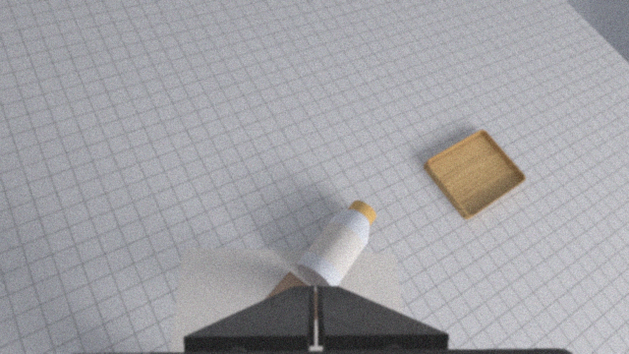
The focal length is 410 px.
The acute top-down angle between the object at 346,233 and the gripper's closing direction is 54°.
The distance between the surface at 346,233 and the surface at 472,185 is 205 mm.
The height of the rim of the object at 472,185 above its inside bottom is 10 mm.
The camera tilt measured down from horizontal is 61°.
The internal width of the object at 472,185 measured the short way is 84 mm.
